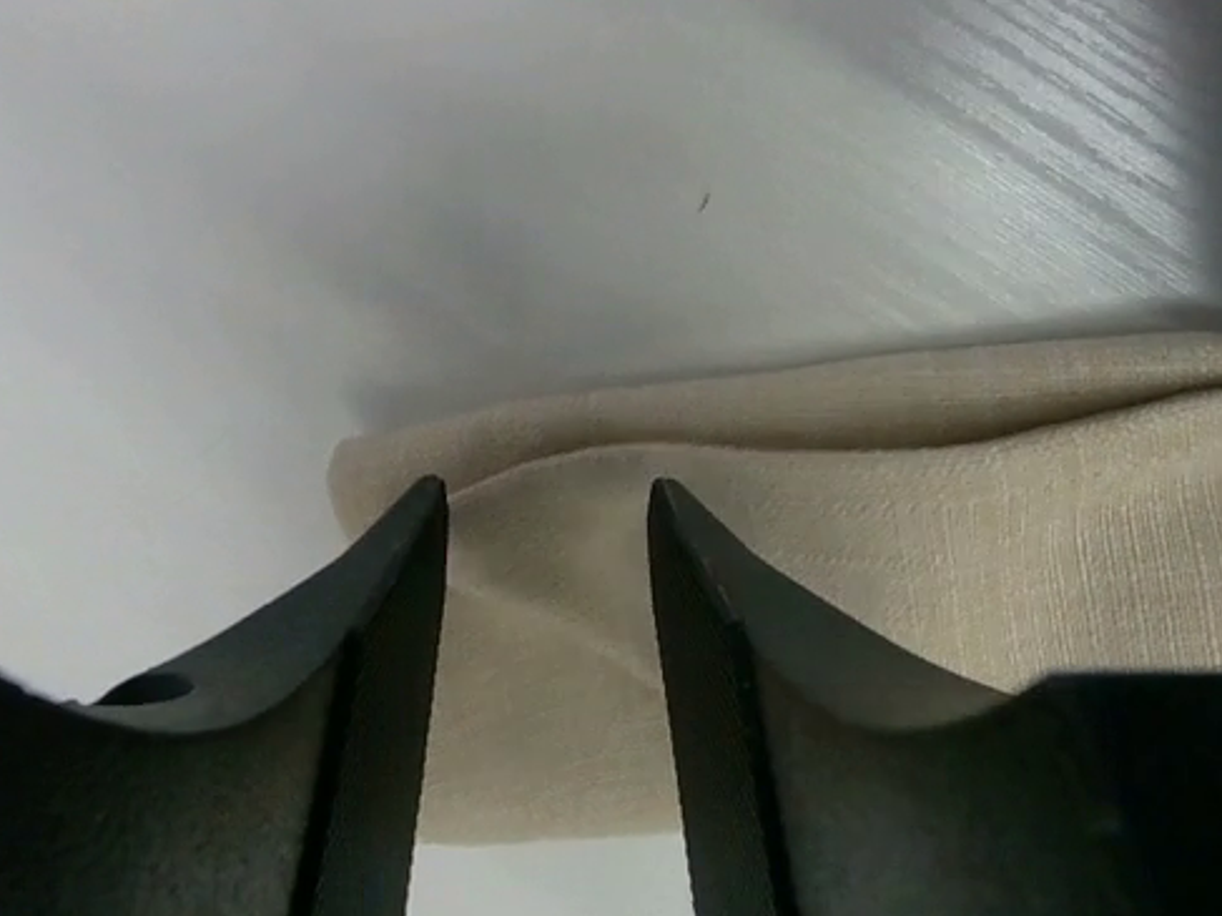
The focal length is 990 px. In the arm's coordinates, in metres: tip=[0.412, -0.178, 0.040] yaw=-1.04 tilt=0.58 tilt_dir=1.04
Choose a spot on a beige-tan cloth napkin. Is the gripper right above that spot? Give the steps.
Beige-tan cloth napkin: pixel (1102, 503)
Where the gripper would land: (572, 469)
Error right in the picture ~ 0.080 m
Error up in the picture ~ 0.003 m
Picture right, in the arm's axes = (cos(yaw), sin(yaw)) = (cos(-1.04), sin(-1.04)) = (0.506, -0.862)
Picture up, in the arm's axes = (-sin(yaw), cos(yaw)) = (0.862, 0.506)
Move = error right * picture right + error up * picture up = 0.080 * (0.506, -0.862) + 0.003 * (0.862, 0.506) = (0.043, -0.067) m
Target = tip + move = (0.412, -0.178) + (0.043, -0.067) = (0.455, -0.245) m
Distance to move = sqrt(0.043**2 + (-0.067)**2) = 0.080 m
Lined up (within 0.02 m)? 0.080 >= 0.02, so no
